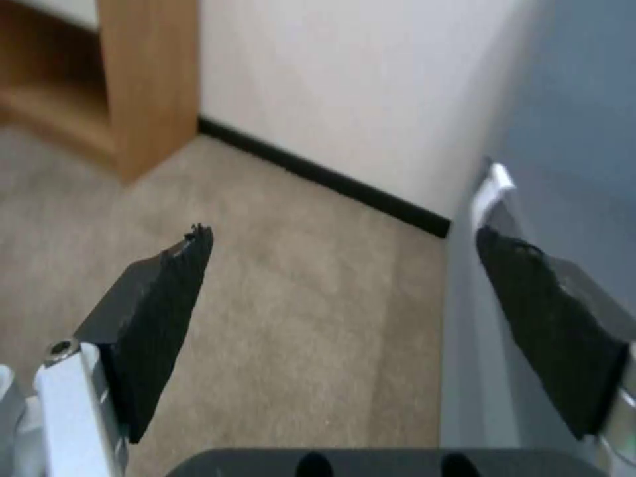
[request] Would the spot at pixel [96, 165] be farther from the viewpoint than the spot at pixel [590, 156]?
[reply] yes
[request] From the camera's point of view, how much farther is the spot at pixel [16, 41] than the spot at pixel [591, 142]?
[reply] 232mm
[request] How far does the spot at pixel [362, 93] lie from the point of view of this shot?
[reply] 872mm
[request] Depth estimate for the blue-grey sofa @ [570, 133], please.
[reply] 613mm
[request] Is the camera closer to the spot at pixel [556, 433] than to the spot at pixel [405, 91]?
[reply] yes
[request] I need the actual distance from the spot at pixel [96, 165] to the blue-grey sofa @ [570, 133], not the on-screen one.
[reply] 1082mm
[request] Distance from the spot at pixel [556, 433] to the spot at pixel [591, 142]?
[reply] 551mm
